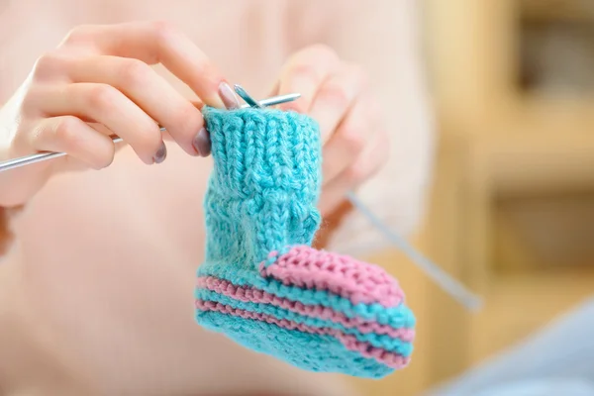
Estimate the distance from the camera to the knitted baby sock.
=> 38.0 centimetres
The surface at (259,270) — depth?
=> 38.7 centimetres
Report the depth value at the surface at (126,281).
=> 56.1 centimetres
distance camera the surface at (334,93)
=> 47.0 centimetres
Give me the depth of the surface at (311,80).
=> 46.7 centimetres
